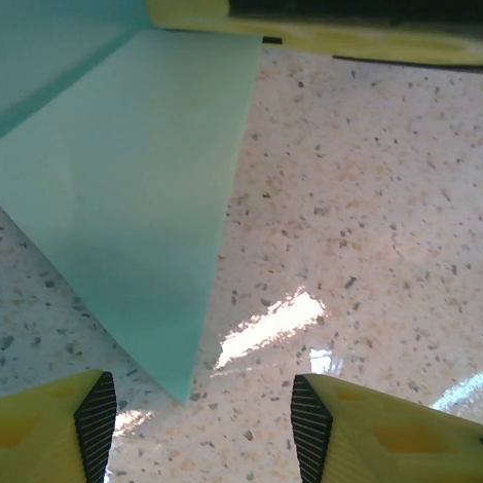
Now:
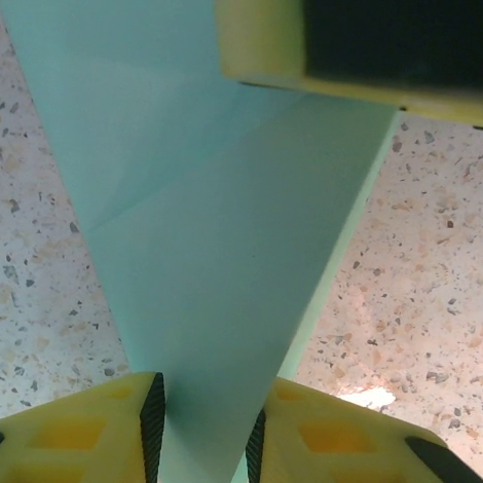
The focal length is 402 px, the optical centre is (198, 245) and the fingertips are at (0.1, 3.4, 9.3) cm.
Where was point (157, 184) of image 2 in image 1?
[42, 96]
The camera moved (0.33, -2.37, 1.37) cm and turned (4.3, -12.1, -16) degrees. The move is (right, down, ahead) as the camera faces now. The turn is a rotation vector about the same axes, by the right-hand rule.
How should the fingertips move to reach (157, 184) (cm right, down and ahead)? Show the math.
In image 1: (42, 96)
Lens distortion: small
With the camera's turn undone = (42, 96) rotated by (-4.3, 12.1, 16) degrees = (174, 112)
Shift in y = 112 - 184 = -72 px
Pixels from centre = 112 - 245 = -133 px
Depth = (focal length * move down - pixels from centre * move ahead) / shift = (402 * (-2.37) - (-133) * 1.37) / (-72) = (-952.74 - (-182.21)) / (-72) = -770.53 / (-72) = 10.7 cm
Right of the camera = (x - centre x) * depth / focal length = (157 - 198) * 10.7 / 402 = -1.1 cm
Down from the camera = (y - centre y) * depth / focal length = (184 - 245) * 10.7 / 402 = -1.6 cm
Offset = (right, down, depth) - fingertips = (-1.1, -1.6, 10.7) - (0.1, 3.4, 9.3) = (-1.2, -5.0, 1.4) cm
Between the fingers? no
